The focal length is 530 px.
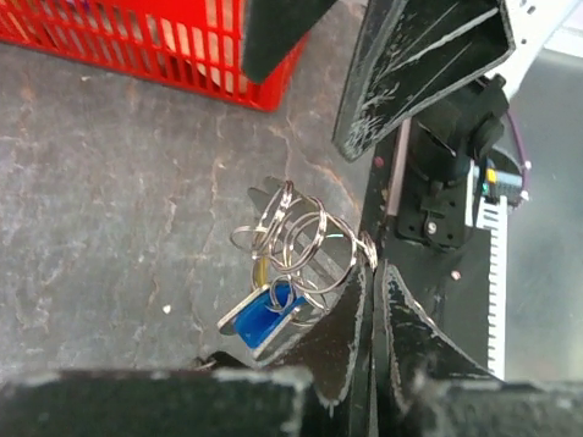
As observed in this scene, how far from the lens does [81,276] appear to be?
49.5 centimetres

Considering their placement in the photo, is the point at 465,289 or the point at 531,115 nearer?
the point at 465,289

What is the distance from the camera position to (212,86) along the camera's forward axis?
1.896ft

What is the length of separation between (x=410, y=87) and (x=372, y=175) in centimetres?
36.8

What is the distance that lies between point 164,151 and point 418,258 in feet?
0.92

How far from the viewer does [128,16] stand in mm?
525

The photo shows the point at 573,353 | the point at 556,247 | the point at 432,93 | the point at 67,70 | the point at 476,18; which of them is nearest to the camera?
the point at 476,18

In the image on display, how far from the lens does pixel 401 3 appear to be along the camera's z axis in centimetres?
16.8

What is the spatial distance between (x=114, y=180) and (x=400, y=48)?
16.41 inches

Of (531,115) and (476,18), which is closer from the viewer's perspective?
(476,18)

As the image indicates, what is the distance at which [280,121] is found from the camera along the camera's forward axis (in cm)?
59.4

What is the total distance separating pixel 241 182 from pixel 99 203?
13.2 centimetres

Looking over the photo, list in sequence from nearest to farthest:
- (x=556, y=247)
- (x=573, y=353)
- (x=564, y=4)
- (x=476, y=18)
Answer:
(x=476, y=18) → (x=564, y=4) → (x=573, y=353) → (x=556, y=247)

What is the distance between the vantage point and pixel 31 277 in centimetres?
49.3

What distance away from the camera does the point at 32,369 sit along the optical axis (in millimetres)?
455

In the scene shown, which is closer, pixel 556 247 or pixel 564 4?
pixel 564 4

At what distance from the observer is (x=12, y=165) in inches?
21.64

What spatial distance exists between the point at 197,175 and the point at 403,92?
0.38m

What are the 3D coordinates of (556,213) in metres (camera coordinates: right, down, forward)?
(0.293, -0.006, 0.546)

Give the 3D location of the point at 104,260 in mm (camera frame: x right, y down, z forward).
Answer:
(-163, 37, 504)

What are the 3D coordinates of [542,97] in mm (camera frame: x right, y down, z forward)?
(322, -157, 635)

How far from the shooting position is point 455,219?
52.5 cm

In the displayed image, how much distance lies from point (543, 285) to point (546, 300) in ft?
0.06
